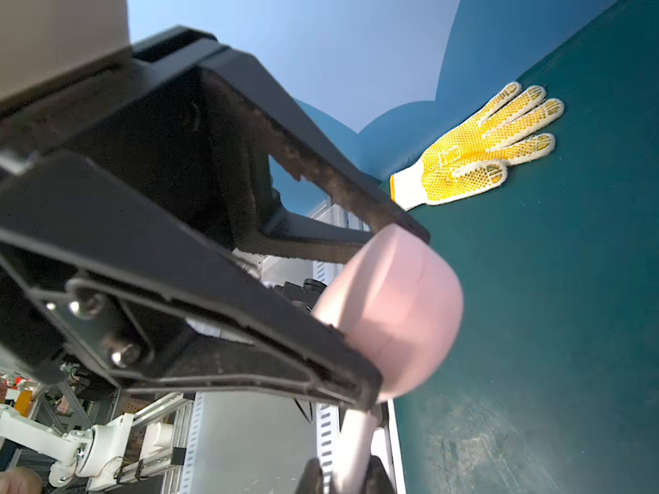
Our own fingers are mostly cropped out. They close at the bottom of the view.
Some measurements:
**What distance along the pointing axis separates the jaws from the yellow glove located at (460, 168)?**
Roughly 41.3 cm.

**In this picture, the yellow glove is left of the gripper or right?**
Right.

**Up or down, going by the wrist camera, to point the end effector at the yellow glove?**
Up.

